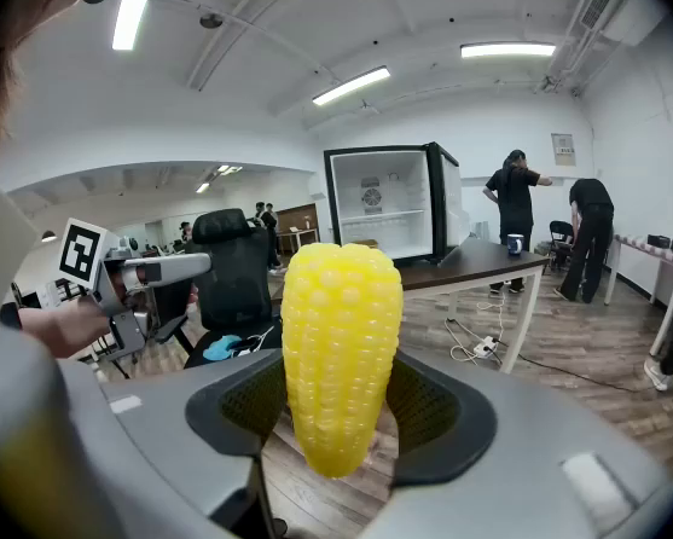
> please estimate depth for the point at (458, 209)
I'd estimate 76.7 centimeters.
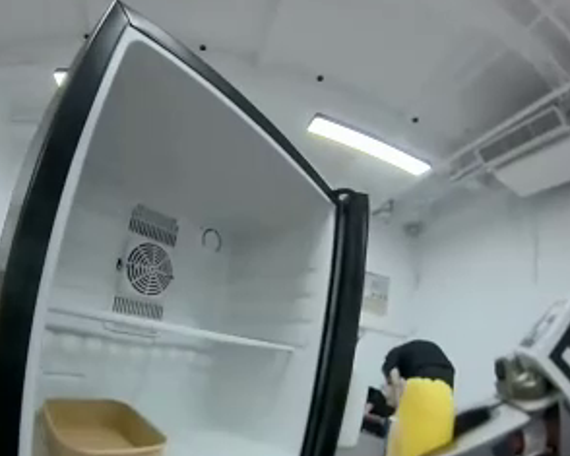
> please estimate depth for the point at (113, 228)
I'd estimate 39.1 centimeters.
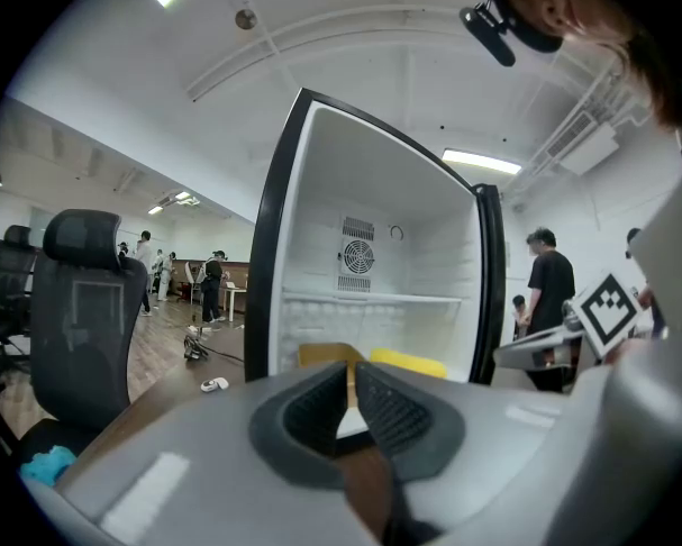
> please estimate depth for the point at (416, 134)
I'd estimate 216.3 centimeters.
